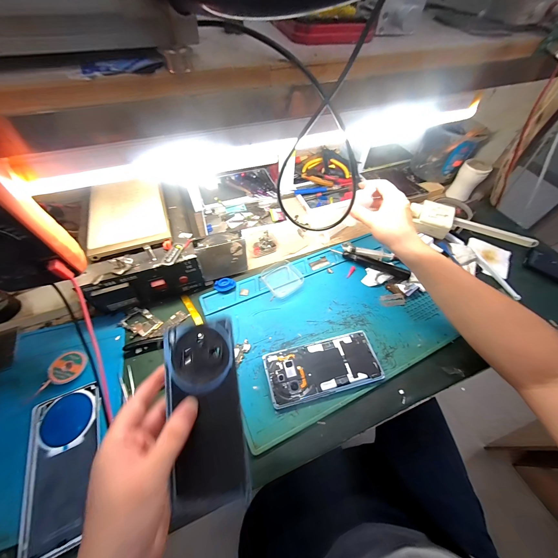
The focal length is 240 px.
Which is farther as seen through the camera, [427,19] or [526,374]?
[427,19]

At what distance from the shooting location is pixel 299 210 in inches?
22.38

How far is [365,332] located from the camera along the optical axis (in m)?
0.391

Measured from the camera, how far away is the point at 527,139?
0.429 meters

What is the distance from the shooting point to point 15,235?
0.695 ft

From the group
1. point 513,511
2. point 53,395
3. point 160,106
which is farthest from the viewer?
point 513,511

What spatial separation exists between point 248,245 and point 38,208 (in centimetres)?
31.6

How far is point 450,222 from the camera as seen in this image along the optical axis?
0.483 metres

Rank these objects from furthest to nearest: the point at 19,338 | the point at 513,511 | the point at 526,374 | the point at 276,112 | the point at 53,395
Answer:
1. the point at 513,511
2. the point at 19,338
3. the point at 53,395
4. the point at 526,374
5. the point at 276,112

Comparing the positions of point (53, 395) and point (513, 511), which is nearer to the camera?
point (53, 395)

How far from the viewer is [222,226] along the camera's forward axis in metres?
0.528

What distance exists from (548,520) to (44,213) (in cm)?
150.5

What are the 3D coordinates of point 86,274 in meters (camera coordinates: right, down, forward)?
(-0.271, -0.006, 0.339)

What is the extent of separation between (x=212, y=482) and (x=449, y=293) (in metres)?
0.374

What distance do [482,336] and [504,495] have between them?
998 millimetres

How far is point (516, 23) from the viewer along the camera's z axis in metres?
0.315

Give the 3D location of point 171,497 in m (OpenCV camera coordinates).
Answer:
(-0.096, 0.195, 0.216)

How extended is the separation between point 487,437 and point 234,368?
1.272 m

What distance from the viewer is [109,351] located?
36.4 cm

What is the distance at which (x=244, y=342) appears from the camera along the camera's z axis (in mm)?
375

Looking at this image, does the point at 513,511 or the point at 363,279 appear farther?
the point at 513,511

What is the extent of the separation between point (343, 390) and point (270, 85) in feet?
1.213

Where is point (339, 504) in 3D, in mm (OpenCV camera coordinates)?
(127, 470, 503)
